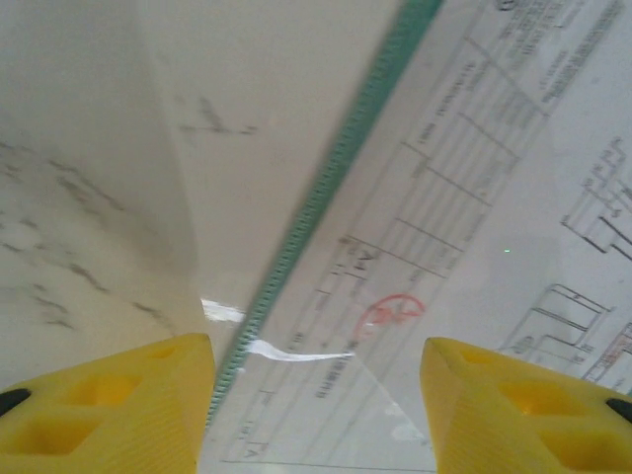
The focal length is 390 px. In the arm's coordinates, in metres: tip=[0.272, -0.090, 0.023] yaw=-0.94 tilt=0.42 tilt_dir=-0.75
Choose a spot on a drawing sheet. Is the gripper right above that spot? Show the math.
Drawing sheet: pixel (477, 224)
Where the gripper would land: (299, 325)
Offset right in the picture ≈ 0.057 m
Offset up in the picture ≈ 0.022 m
Picture right, in the arm's axes = (cos(yaw), sin(yaw)) = (cos(-0.94), sin(-0.94)) = (0.590, -0.808)
Picture up, in the arm's axes = (-sin(yaw), cos(yaw)) = (0.808, 0.590)
Move = offset right × picture right + offset up × picture up = 0.057 × (0.590, -0.808) + 0.022 × (0.808, 0.590) = (0.051, -0.033) m
Target = tip + move = (0.272, -0.090) + (0.051, -0.033) = (0.323, -0.123) m
Distance to move = √(0.051² + (-0.033)²) = 0.061 m
Lined up (within 0.02 m)? 0.061 ≥ 0.02, so no
